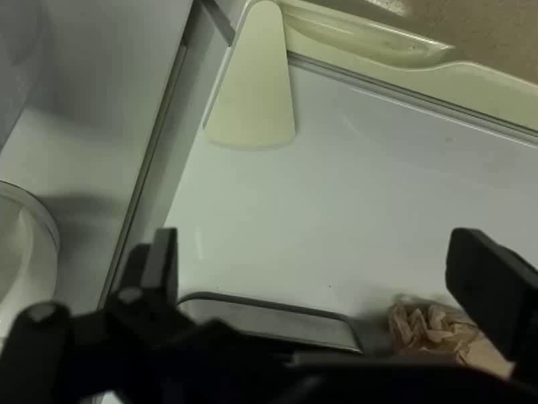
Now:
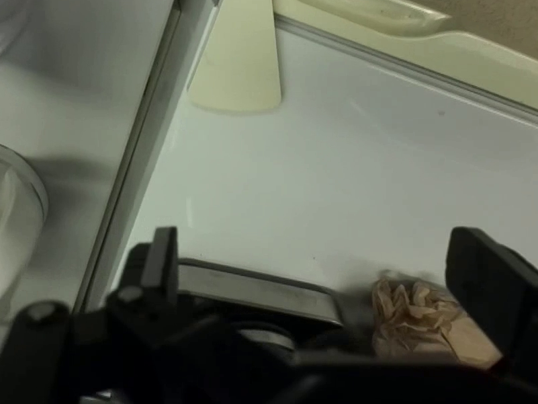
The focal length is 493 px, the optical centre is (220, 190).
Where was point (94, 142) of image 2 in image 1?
[104, 178]
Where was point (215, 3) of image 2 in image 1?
[229, 43]
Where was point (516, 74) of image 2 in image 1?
[519, 99]
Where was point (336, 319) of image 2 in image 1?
[355, 346]
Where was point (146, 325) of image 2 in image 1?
on the gripper
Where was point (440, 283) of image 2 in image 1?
[451, 301]
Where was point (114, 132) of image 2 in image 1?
[124, 167]
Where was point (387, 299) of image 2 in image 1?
[404, 324]
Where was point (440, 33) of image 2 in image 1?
[445, 64]
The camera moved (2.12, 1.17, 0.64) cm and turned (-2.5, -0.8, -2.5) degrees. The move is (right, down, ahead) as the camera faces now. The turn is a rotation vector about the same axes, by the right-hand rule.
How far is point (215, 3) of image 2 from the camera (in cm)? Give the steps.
Same point in image 1: (229, 43)
Lens distortion: small
Corrected for the turn = (229, 43) rotated by (2.5, 0.8, 2.5) degrees = (243, 20)
Disparity in x = 243 - 215 = 28 px
Pixels from centre = 243 - 220 = 23 px
Depth = (focal length * move right - pixels from centre * move ahead) / disparity = (493 * 2.12 - 23 * 0.64) / 28 = (1045.16 - 14.72) / 28 = 1030.44 / 28 = 36.8 cm
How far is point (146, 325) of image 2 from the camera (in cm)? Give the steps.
Same point in image 1: it moves with the camera, so can't triangulate
Depth: about 10.6 cm
